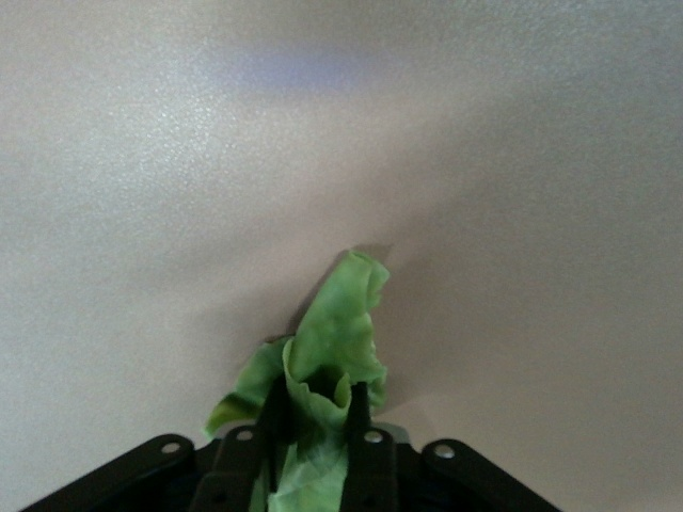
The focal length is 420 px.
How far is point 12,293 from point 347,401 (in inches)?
4.78

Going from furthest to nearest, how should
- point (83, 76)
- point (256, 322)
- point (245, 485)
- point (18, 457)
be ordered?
point (18, 457) > point (256, 322) > point (83, 76) > point (245, 485)

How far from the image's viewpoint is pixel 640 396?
0.524 ft

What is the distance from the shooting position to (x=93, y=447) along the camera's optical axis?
0.171 meters

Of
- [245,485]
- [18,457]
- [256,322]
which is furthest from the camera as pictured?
[18,457]

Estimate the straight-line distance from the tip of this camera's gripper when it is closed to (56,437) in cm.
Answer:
10.9

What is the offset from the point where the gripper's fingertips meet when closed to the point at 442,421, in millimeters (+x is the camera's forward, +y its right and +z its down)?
(1, 49, 2)

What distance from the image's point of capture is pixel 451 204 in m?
0.129

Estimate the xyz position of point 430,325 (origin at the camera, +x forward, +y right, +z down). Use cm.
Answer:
(14.7, 3.0, 2.3)

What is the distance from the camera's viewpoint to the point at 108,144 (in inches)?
4.80

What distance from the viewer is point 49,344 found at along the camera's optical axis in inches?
5.93

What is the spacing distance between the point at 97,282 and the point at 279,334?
0.064 metres

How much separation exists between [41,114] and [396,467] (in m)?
0.139

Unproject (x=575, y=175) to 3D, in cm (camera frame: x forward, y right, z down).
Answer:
(12.5, 7.0, -2.6)

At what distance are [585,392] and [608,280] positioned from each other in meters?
0.049

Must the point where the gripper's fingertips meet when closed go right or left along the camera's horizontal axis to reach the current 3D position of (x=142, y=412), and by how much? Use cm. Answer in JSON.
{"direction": "left", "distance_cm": 7.0}

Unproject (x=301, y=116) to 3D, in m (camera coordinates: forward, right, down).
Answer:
(0.119, -0.012, -0.041)

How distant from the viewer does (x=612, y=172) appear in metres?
0.125

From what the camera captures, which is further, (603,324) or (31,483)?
(31,483)

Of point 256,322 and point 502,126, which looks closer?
point 502,126

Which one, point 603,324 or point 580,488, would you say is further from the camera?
point 580,488

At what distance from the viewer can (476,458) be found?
10.9 centimetres

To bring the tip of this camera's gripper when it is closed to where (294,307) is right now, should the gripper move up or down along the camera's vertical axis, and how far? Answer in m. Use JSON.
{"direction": "up", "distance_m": 0.046}

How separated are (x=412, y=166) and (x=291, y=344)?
0.068m

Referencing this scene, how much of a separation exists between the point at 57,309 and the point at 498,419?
171 millimetres

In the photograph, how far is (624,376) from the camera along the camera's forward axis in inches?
6.14

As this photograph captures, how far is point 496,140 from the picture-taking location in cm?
12.1
